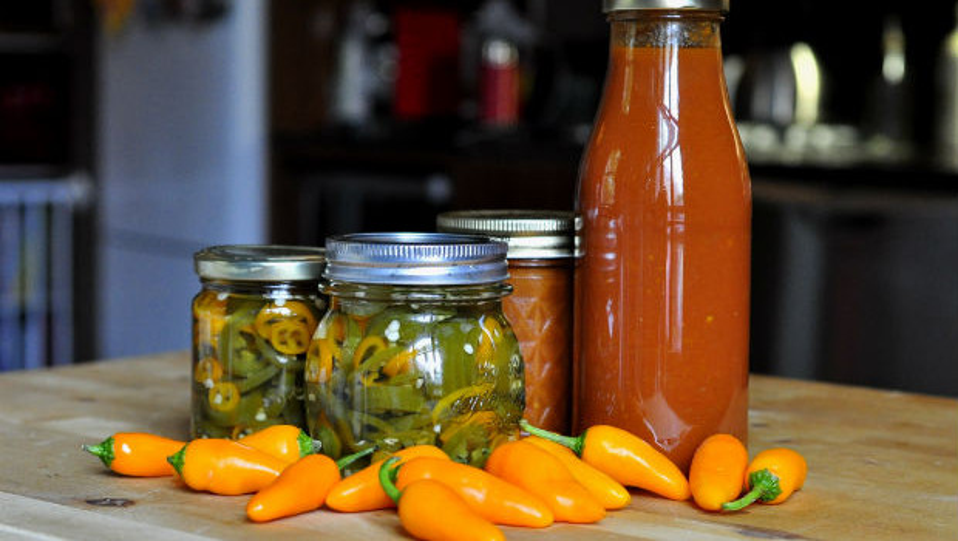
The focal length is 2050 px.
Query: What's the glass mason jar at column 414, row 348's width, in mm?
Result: 96 mm, roughly.
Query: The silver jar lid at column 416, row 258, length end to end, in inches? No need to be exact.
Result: Roughly 3 in at its longest.
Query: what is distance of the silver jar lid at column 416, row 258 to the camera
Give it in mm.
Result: The camera is 933 mm from the silver jar lid at column 416, row 258.
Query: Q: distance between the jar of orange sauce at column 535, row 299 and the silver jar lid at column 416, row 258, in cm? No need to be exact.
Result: ~11 cm
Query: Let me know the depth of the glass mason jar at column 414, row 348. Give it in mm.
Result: About 931 mm.
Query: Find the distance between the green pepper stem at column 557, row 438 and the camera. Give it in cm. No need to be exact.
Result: About 96 cm.
